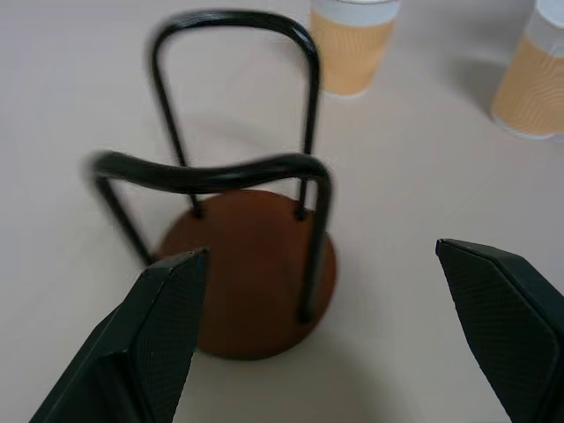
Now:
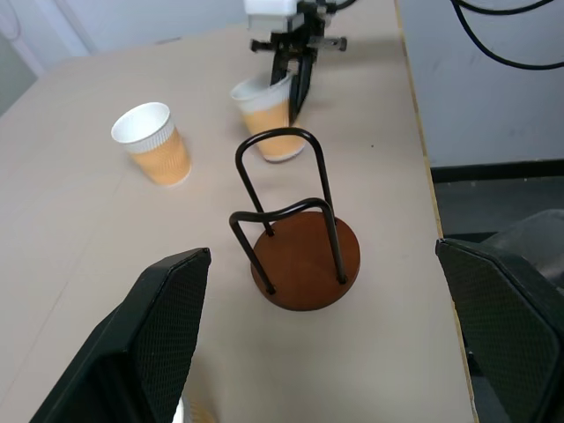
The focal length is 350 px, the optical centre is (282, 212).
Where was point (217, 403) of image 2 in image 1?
out of view
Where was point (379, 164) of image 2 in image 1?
out of view
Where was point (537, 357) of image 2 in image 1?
on the gripper
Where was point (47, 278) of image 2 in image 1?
hidden
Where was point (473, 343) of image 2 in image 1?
on the gripper
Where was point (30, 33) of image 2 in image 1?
out of view
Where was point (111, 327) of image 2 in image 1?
on the gripper
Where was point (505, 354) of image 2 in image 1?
on the gripper
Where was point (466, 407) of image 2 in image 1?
out of view
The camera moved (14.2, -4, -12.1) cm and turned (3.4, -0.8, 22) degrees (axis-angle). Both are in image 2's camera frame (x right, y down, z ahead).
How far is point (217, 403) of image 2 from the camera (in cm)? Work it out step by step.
In image 1: out of view, so can't triangulate
Depth by eye ≈ 26.1 cm
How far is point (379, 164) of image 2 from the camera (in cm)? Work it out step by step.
In image 1: out of view, so can't triangulate
Depth by eye ≈ 36.4 cm
